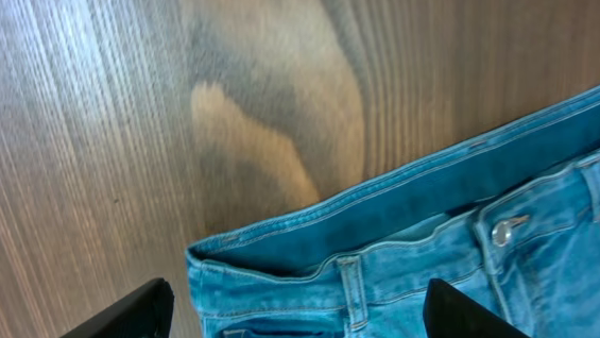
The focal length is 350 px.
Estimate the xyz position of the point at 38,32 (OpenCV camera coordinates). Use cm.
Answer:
(-13.9, -7.3, 18.2)

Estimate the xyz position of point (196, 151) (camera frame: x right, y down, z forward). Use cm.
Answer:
(-6.0, -1.0, 20.2)

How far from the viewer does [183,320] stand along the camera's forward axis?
0.227 metres

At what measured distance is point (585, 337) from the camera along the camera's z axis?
0.243 meters

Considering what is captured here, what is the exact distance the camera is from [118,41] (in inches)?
7.31

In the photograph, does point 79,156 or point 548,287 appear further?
point 548,287

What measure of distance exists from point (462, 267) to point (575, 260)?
80 millimetres

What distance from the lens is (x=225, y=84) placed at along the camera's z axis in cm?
19.4

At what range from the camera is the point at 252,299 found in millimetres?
211

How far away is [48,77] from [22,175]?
60 millimetres

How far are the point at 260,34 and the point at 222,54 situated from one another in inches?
0.94

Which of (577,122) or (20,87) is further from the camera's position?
(577,122)

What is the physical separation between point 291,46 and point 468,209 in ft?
0.478

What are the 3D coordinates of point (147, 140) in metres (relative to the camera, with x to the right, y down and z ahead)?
(-0.088, -0.016, 0.199)

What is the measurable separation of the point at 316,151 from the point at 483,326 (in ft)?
0.487

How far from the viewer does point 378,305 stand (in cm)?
21.5

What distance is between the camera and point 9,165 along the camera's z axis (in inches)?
7.76

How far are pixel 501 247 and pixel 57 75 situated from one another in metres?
0.278

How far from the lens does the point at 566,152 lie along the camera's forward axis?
21.0 cm

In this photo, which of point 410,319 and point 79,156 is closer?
point 79,156

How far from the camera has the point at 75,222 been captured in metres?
0.207
